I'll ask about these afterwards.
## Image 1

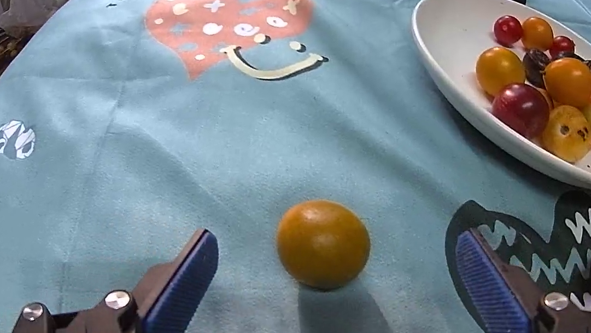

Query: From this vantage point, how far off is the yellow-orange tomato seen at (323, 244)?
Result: 4.9in
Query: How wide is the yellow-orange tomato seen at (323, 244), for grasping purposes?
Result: 1.5in
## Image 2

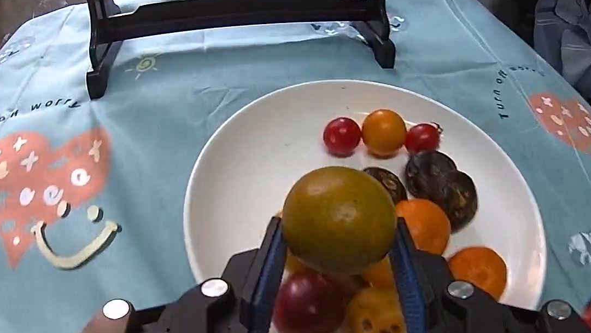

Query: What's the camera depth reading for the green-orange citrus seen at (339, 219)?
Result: 3.8in
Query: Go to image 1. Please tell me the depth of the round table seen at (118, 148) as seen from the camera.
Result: 6.8in
